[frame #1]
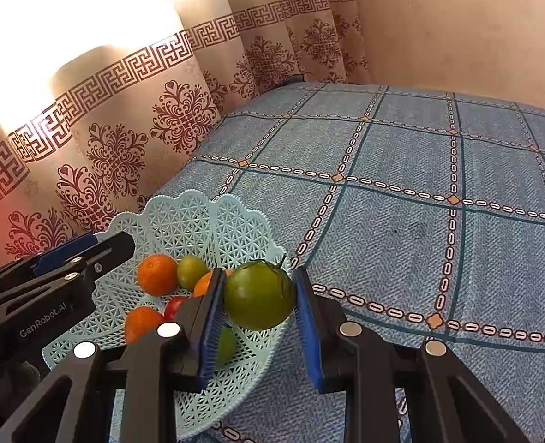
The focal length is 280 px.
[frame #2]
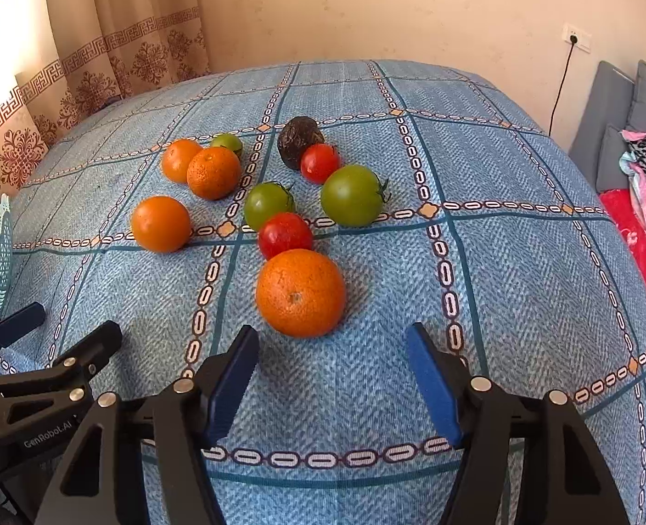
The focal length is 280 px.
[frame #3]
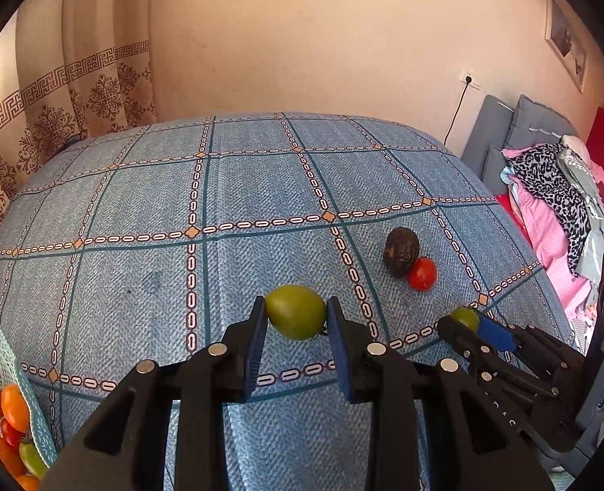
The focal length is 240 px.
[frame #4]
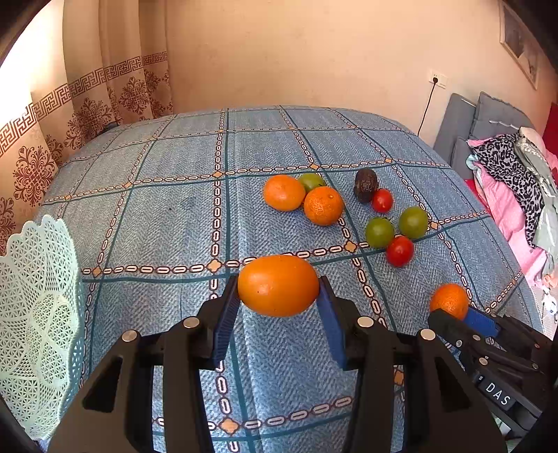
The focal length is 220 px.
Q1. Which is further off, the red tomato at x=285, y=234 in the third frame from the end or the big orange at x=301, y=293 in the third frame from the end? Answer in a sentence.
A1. Of the red tomato at x=285, y=234 in the third frame from the end and the big orange at x=301, y=293 in the third frame from the end, the one farther from the camera is the red tomato.

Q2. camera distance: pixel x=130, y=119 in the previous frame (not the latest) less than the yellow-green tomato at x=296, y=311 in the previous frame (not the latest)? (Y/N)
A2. N

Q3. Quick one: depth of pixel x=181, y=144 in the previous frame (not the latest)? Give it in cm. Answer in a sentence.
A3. Pixel x=181, y=144 in the previous frame (not the latest) sits 29.1 cm from the camera.

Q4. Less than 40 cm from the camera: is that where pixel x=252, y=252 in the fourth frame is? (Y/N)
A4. Y

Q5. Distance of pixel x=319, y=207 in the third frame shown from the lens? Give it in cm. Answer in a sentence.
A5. The depth at pixel x=319, y=207 in the third frame shown is 23.7 cm.

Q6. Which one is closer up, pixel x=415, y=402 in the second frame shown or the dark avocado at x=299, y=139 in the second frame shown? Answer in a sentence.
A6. In the depth comparison of pixel x=415, y=402 in the second frame shown and the dark avocado at x=299, y=139 in the second frame shown, the closer one is pixel x=415, y=402 in the second frame shown.

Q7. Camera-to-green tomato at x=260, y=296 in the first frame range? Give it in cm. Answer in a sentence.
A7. The range from the camera to the green tomato at x=260, y=296 in the first frame is 10.5 cm.

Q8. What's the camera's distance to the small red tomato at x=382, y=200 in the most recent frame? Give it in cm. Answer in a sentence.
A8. The small red tomato at x=382, y=200 in the most recent frame appears at a camera distance of 21.7 cm.

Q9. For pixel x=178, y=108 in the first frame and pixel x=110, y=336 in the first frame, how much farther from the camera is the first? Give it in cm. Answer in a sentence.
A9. The distance from the camera to pixel x=178, y=108 in the first frame exceeds that to pixel x=110, y=336 in the first frame by 20.5 cm.

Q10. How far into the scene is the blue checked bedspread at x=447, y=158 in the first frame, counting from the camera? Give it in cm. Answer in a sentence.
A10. The distance between the camera and the blue checked bedspread at x=447, y=158 in the first frame comes out to 28.0 cm.

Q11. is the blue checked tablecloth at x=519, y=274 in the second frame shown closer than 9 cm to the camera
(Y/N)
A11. N

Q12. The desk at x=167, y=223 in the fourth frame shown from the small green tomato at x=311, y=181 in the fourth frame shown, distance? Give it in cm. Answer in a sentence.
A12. Taking depth into account, the desk at x=167, y=223 in the fourth frame shown and the small green tomato at x=311, y=181 in the fourth frame shown are 15.8 cm apart.

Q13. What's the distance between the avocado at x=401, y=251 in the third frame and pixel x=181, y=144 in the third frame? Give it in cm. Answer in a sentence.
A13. Taking depth into account, the avocado at x=401, y=251 in the third frame and pixel x=181, y=144 in the third frame are 30.9 cm apart.

